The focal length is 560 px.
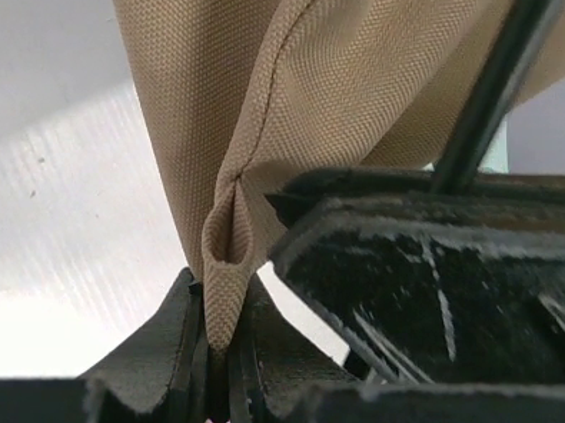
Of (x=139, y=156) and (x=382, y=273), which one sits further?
(x=139, y=156)

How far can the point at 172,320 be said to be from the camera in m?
0.102

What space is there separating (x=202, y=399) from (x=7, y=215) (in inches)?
7.80

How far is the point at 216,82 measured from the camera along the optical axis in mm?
121

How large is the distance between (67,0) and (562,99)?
497 mm

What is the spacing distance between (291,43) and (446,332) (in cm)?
5.7

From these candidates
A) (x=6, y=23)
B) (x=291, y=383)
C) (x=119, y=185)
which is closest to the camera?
(x=291, y=383)

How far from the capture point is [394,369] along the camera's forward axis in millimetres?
90

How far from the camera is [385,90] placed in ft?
0.408

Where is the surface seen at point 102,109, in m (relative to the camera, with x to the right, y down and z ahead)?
(-0.091, -0.052, 0.277)

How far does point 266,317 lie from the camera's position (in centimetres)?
10.4

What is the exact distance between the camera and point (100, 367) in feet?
0.266

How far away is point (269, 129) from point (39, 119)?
0.600 feet

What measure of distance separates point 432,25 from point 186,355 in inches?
3.38

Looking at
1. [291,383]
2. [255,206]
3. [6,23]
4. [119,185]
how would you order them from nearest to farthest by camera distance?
[291,383] → [255,206] → [6,23] → [119,185]

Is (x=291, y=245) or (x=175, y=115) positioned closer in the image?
(x=291, y=245)

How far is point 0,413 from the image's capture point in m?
0.030

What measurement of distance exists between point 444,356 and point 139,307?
240 mm

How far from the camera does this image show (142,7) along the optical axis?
112 millimetres

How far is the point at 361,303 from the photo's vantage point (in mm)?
86

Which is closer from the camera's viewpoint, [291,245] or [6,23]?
[291,245]

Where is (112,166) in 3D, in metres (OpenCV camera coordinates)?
(-0.088, -0.023, 0.284)

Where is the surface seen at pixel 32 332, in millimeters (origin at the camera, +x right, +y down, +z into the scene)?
(-120, 58, 259)
